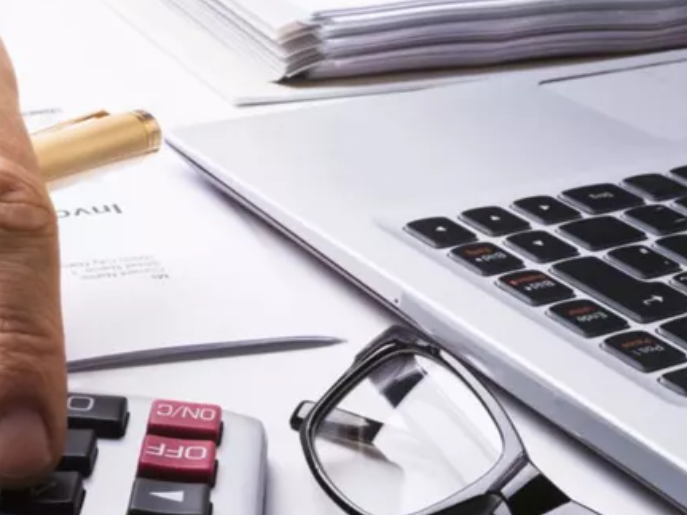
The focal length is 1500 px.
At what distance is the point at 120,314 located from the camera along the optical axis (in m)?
0.42

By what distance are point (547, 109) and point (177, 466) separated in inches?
10.6

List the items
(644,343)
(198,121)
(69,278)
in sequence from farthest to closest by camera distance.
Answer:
(198,121), (69,278), (644,343)

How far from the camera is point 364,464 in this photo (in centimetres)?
35

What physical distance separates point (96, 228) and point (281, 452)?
0.47 feet

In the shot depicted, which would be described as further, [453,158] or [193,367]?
[453,158]

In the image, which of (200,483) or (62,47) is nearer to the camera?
(200,483)

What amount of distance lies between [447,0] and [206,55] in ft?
0.33

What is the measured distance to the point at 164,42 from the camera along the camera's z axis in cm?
64

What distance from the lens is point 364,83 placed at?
599 millimetres

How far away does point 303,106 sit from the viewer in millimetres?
556

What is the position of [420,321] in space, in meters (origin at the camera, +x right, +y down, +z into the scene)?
(0.02, 0.02, 0.40)

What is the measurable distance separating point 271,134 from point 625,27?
21cm

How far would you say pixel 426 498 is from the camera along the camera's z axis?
0.34 metres

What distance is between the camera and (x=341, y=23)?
581mm

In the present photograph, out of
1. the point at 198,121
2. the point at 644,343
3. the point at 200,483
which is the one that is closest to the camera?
the point at 200,483

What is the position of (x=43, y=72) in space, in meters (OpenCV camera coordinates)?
(-0.12, -0.07, 0.59)

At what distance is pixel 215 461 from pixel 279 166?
0.59 ft

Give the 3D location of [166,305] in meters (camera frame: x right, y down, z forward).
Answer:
(-0.05, 0.01, 0.43)

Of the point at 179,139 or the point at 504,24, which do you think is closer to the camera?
the point at 179,139

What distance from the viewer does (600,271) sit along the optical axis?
0.41m

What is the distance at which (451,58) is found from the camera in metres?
0.62
